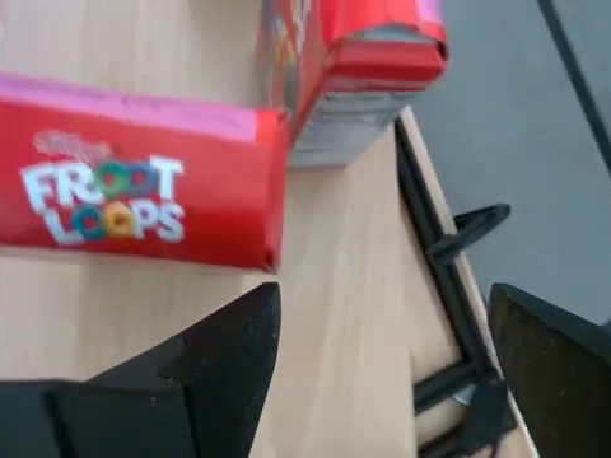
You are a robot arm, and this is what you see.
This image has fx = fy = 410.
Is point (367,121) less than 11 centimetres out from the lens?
nope

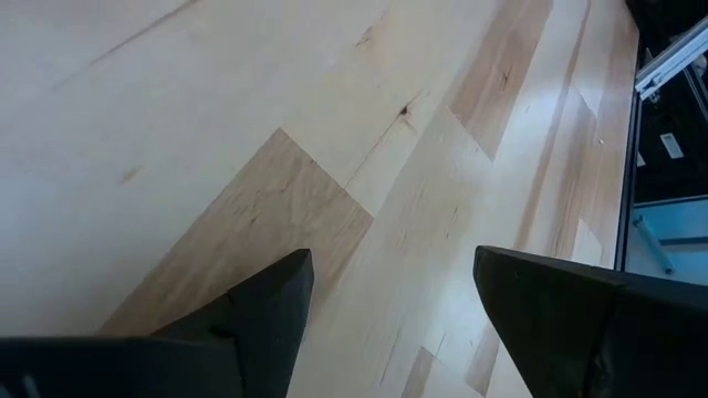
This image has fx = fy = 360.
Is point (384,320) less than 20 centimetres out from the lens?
yep

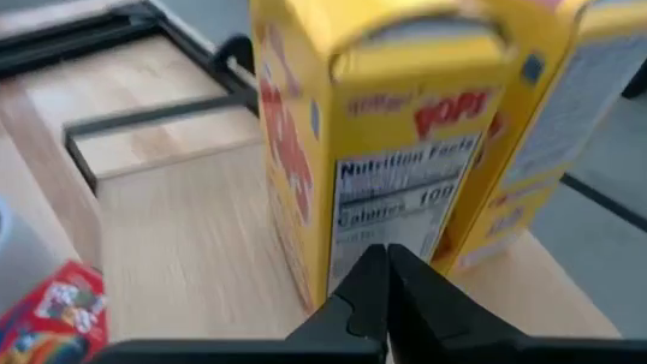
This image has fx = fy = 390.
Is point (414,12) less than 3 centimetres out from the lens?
nope

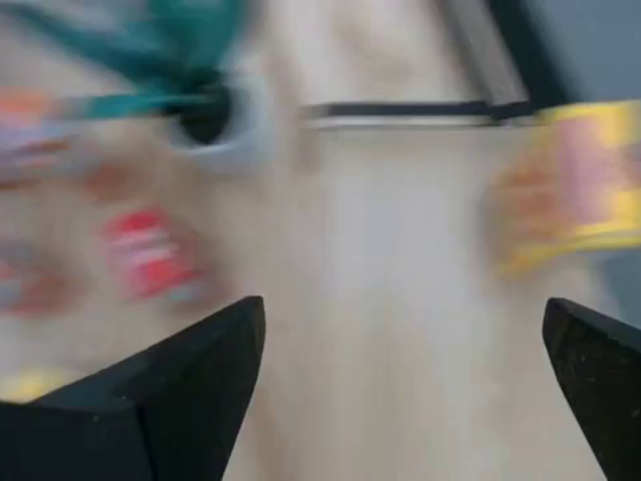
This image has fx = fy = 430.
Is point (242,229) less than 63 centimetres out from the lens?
yep

